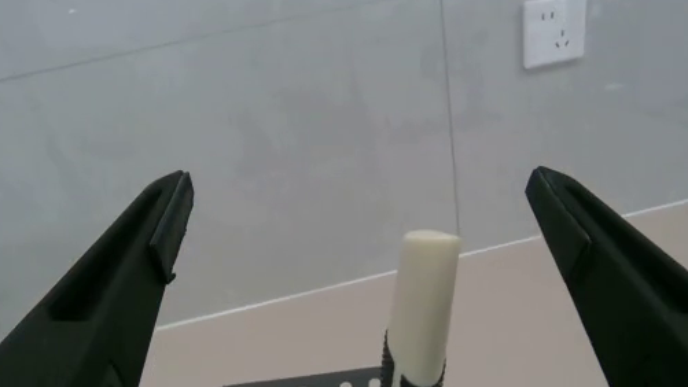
A string stretched from the surface at (x=659, y=66) to the surface at (x=341, y=33) would measure 47cm.
From the viewpoint of this photo, the surface at (x=628, y=361) is 8cm away.
Measured from the camera, the surface at (x=659, y=66) is 67cm away.
From the lens, the surface at (x=456, y=85) is about 62cm away.
Measured point to point, the surface at (x=456, y=85) and the surface at (x=628, y=361) are 57cm apart.
Looking through the camera, the surface at (x=19, y=153) is about 54cm away.
